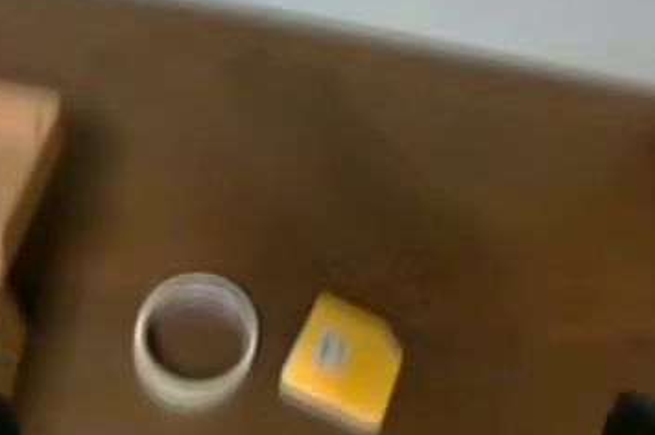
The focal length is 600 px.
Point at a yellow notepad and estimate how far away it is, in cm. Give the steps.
Position in the image: (342, 364)
Edges: (323, 416), (371, 314)
Span in pixels = √((371 − 323)² + (416 − 314)²) = 113 px
Physical span ≈ 8.9 cm
Distance from the camera = focal length × physical span ÷ span in pixels = 600 × 8.9 ÷ 113 = 47.3 cm
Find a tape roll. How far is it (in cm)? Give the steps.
Position in the image: (207, 293)
Edges: (195, 273), (195, 410)
Span in pixels = 410 − 273 = 137 px
Physical span ≈ 10.6 cm
Distance from the camera = focal length × physical span ÷ span in pixels = 600 × 10.6 ÷ 137 = 46.4 cm
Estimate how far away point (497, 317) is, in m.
0.53
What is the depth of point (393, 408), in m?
0.47
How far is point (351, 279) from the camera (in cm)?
52.3
